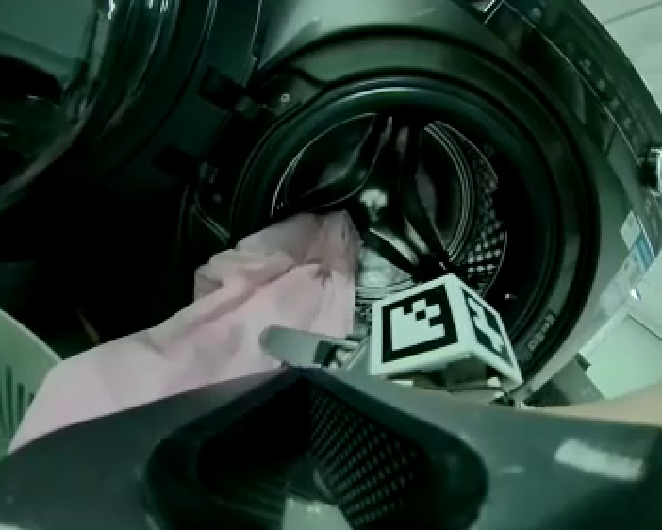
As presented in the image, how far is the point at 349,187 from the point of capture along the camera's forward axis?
70.2 cm

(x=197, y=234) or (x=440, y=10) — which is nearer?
(x=440, y=10)

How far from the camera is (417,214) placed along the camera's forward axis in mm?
713

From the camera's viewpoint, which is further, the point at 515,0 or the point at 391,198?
the point at 391,198

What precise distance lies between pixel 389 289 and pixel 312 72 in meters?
0.649

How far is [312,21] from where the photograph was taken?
22.4cm

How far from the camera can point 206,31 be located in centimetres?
16.0

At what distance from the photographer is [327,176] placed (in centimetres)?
71.3

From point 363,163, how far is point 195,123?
1.731ft

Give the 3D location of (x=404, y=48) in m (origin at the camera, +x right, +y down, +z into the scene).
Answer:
(0.077, -0.208, 0.229)

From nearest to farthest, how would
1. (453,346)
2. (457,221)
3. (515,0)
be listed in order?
(453,346) → (515,0) → (457,221)

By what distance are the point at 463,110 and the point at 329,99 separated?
137mm

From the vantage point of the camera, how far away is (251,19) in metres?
0.174

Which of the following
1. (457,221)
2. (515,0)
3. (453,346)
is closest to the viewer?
(453,346)

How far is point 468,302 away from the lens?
0.187 m

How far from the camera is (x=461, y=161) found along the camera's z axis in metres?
0.650

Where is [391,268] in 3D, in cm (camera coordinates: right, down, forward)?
(16.8, 1.2, 79.5)

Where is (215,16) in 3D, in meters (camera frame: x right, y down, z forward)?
(-0.083, -0.187, 0.155)

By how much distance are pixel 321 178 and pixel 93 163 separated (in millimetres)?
583

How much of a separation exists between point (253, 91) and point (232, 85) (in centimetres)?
3.4

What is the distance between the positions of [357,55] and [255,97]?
0.111 meters

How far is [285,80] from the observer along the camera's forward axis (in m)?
0.253

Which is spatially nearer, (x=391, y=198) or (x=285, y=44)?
(x=285, y=44)
